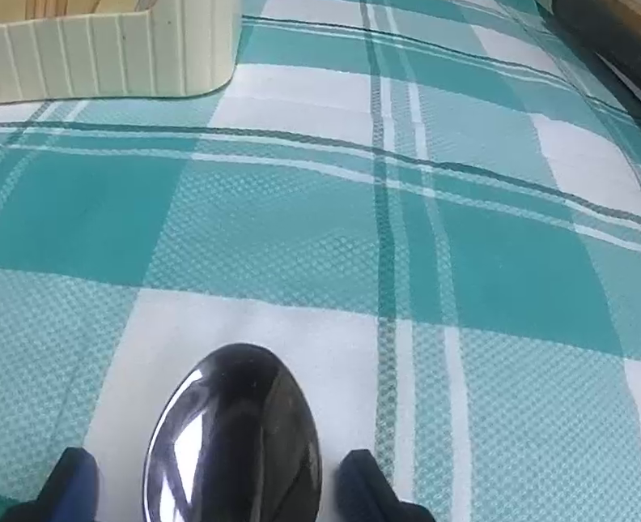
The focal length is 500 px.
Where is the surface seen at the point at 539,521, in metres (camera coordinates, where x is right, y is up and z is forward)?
(0.065, -0.068, 0.116)

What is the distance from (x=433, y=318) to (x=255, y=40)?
0.226 meters

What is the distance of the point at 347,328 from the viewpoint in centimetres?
15.1

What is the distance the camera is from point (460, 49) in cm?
34.7

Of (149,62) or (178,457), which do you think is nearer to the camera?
(178,457)

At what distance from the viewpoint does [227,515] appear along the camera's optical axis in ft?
0.298

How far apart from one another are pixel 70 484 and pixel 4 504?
0.030 metres

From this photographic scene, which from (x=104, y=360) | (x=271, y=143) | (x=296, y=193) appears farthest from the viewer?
(x=271, y=143)

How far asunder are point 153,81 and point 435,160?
0.139 metres

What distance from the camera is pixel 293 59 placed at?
28.2cm

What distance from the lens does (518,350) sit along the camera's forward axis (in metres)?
0.156

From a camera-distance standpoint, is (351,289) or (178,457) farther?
(351,289)

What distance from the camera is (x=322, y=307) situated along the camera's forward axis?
15.5 centimetres

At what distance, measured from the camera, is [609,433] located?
0.457 ft

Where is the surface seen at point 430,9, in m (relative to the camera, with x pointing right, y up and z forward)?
(0.112, 0.234, 0.417)

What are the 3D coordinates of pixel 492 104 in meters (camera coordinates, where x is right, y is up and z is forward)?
(0.108, 0.097, 0.284)

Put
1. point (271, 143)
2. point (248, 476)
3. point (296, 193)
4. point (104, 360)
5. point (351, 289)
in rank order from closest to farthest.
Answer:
point (248, 476) < point (104, 360) < point (351, 289) < point (296, 193) < point (271, 143)

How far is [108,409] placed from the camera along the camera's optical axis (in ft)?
0.389

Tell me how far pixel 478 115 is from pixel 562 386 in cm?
17.1

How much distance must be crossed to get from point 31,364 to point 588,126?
1.139 feet

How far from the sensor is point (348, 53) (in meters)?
0.301

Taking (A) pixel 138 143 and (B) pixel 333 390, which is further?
(A) pixel 138 143

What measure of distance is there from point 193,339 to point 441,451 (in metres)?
0.078
